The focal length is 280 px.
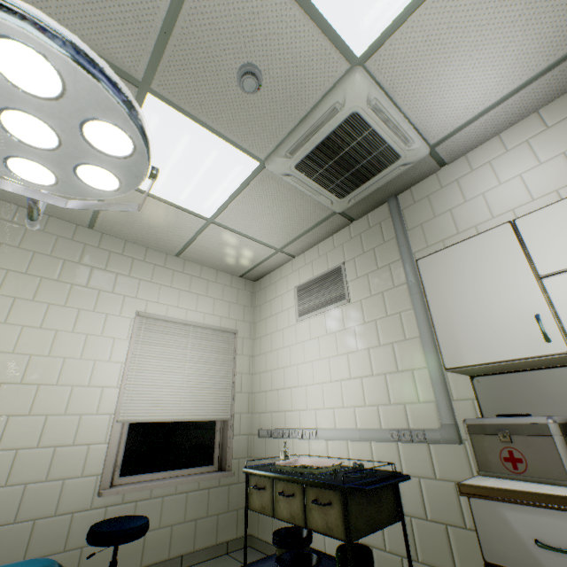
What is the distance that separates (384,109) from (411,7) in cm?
53

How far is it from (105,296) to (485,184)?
380 centimetres

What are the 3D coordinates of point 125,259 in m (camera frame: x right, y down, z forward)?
(-1.90, -0.29, 3.41)

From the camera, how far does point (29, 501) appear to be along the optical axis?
2.26m

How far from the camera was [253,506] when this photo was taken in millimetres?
2242

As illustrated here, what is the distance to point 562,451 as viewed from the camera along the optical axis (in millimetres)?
1277

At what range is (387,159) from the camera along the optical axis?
94.7 inches

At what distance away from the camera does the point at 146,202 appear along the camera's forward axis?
2887 millimetres

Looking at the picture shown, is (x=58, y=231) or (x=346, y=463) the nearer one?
(x=346, y=463)

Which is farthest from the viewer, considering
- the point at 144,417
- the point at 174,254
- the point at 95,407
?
the point at 174,254

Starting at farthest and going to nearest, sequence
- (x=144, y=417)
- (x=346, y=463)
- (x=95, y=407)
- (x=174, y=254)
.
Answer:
1. (x=174, y=254)
2. (x=144, y=417)
3. (x=95, y=407)
4. (x=346, y=463)

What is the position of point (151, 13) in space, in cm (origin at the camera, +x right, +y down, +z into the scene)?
(-73, -149, 156)

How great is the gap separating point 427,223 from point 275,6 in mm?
1947

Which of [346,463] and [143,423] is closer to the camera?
[346,463]

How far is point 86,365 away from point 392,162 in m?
3.44

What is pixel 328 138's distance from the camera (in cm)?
221

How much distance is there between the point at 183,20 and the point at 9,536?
12.3 feet

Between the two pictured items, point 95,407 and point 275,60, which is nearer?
point 275,60

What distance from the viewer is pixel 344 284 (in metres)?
3.12

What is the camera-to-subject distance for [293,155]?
7.68 feet

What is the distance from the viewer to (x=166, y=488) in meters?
2.87

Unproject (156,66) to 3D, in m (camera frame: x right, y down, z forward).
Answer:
(-0.81, -1.38, 1.80)

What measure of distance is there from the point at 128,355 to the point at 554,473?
339 cm
